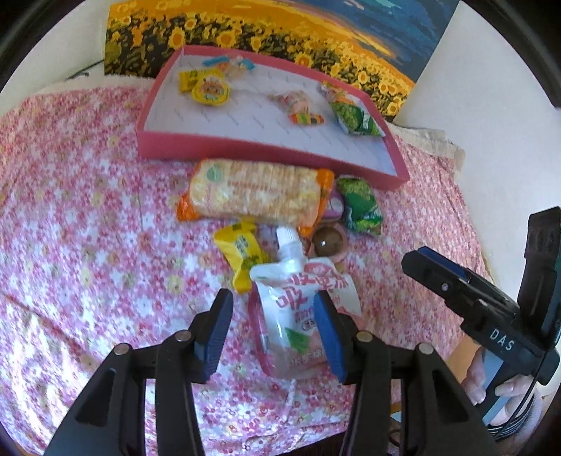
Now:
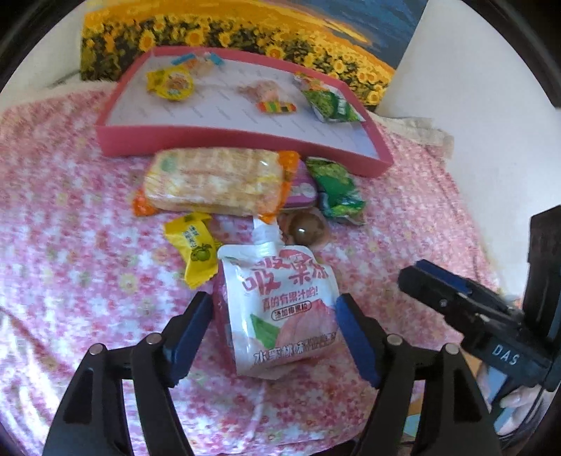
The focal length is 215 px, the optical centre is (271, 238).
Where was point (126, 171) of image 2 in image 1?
[167, 175]
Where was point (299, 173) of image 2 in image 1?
[331, 190]
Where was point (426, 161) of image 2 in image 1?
[437, 173]
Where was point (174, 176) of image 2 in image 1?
[222, 186]
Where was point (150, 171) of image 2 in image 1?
[196, 179]
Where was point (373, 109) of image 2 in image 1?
[391, 120]
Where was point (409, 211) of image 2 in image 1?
[419, 222]
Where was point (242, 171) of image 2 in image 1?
[285, 187]
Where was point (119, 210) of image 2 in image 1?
[162, 214]
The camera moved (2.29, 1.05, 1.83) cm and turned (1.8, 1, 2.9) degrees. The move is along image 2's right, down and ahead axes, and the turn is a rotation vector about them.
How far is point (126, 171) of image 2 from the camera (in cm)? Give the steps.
In image 1: (167, 175)
Lens distortion: too large to triangulate
Depth by eye ≈ 12.9 cm
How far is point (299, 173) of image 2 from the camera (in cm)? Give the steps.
In image 1: (331, 190)
Lens distortion: small
Corrected for the turn = (331, 190) rotated by (-1.8, -1, -2.9) degrees = (324, 194)
Disparity in x = 324 - 299 = 25 px
Pixels from centre = 324 - 271 = 53 px
Depth = (focal length * move right - pixels from centre * move ahead) / disparity = (215 * 2.29 - 53 * 1.83) / 25 = (492.35 - 96.99) / 25 = 395.36 / 25 = 15.8 cm
